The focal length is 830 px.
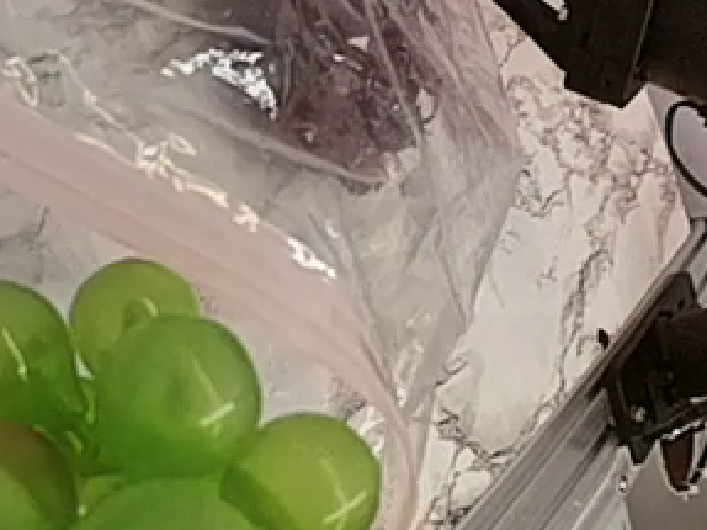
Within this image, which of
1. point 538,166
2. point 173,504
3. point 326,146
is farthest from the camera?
point 538,166

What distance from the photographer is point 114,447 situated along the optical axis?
0.086 m

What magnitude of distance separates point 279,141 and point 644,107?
45.8cm

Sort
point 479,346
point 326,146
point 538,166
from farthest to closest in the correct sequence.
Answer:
point 538,166
point 479,346
point 326,146

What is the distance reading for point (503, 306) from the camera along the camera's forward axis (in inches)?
16.87

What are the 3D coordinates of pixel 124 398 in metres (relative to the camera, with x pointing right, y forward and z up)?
(-0.024, 0.085, -0.014)

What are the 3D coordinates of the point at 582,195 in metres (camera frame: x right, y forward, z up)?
(0.151, 0.534, 0.046)

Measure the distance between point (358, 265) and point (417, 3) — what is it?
0.161 meters

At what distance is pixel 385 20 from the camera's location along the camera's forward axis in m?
0.394

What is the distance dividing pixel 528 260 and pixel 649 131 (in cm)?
28.1

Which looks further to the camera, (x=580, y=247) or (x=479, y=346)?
(x=580, y=247)

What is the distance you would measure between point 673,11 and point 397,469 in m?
0.218

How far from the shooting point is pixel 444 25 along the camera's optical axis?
0.439 meters

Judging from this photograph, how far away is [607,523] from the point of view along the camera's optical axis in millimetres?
477

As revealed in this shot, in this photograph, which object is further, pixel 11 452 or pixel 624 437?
pixel 624 437

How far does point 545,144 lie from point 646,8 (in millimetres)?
202

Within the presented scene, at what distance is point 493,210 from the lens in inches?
17.23

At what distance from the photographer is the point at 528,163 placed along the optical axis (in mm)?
482

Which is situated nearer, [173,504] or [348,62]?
[173,504]

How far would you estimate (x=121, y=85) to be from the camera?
0.266m

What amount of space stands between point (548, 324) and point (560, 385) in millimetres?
35

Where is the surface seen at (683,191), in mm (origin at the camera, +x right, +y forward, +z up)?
(311, 743, 71)

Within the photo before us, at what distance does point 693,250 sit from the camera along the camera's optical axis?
0.699 metres
